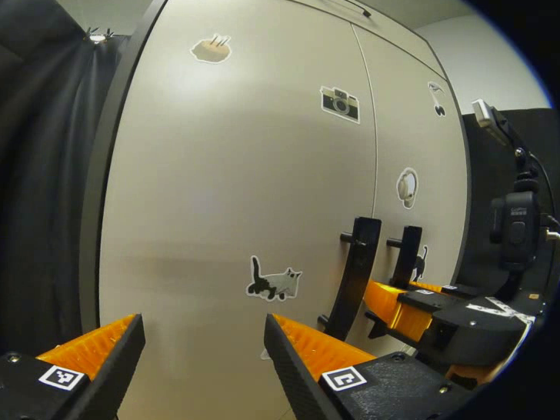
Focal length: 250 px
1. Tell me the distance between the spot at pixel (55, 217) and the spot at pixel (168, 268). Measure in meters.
0.68 meters
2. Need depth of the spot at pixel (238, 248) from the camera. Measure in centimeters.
19 centimeters
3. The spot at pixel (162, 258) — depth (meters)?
0.17 meters
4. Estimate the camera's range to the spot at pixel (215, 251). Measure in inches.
7 inches
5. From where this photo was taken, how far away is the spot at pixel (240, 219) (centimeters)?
19 centimeters
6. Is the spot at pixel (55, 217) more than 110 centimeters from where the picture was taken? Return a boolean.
false
